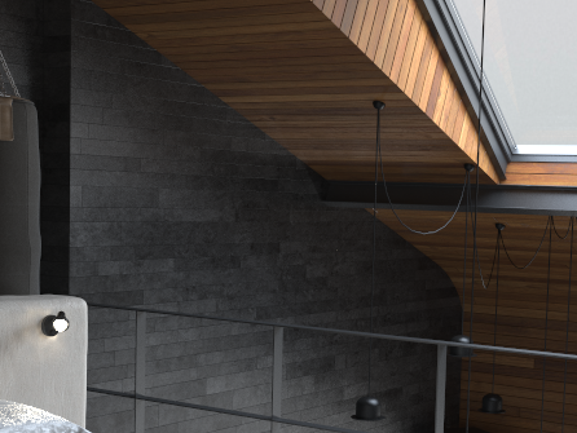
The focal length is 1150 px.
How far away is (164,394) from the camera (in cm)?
707

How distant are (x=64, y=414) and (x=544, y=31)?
3664mm

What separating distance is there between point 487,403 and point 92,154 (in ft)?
11.6

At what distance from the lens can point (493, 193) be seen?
24.9ft

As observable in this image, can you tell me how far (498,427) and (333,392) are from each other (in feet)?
7.03

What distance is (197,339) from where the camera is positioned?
730 cm

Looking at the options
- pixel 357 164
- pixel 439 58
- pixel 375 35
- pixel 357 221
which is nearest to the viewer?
pixel 375 35

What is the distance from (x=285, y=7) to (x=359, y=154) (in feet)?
6.32

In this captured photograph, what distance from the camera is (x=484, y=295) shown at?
991 cm

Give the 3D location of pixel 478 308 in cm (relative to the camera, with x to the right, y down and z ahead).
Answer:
(168, 81, 1004)

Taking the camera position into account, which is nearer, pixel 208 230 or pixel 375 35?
pixel 375 35

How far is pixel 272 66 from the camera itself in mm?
6715

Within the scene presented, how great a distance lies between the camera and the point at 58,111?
647cm

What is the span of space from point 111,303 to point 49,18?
1.61m

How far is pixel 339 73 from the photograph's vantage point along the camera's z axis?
6549 millimetres

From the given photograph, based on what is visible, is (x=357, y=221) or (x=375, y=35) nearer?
(x=375, y=35)

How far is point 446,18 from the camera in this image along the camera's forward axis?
22.4 ft

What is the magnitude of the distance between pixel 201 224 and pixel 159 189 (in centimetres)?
43

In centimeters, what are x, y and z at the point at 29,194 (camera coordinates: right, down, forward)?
(-117, -9, 536)

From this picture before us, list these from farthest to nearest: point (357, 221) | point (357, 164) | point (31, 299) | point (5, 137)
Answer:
point (357, 221)
point (357, 164)
point (5, 137)
point (31, 299)

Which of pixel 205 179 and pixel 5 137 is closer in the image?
pixel 5 137

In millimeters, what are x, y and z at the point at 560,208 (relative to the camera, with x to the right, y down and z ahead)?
(1746, -53, 7273)

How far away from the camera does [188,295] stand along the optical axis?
7.22 meters
